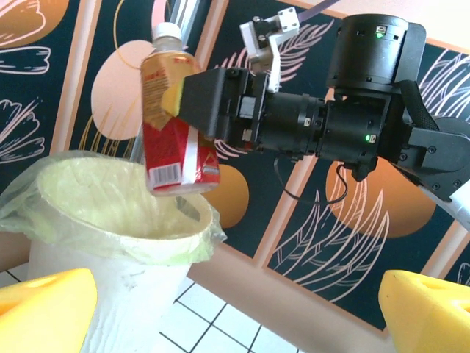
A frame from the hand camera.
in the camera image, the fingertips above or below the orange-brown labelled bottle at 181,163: Below.
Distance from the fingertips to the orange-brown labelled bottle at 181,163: 18.9 cm.
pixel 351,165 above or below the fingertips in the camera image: Above.
